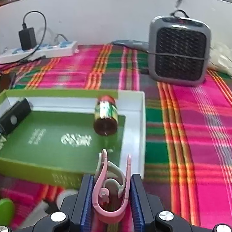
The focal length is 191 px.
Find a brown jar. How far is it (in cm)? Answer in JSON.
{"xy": [106, 117], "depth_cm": 22.8}
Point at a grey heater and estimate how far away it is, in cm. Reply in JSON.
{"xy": [178, 56], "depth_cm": 30.5}
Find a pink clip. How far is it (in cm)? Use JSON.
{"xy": [112, 192], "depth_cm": 10.8}
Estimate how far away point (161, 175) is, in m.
0.20
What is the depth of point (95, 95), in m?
0.28
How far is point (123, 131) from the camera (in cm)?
25.1
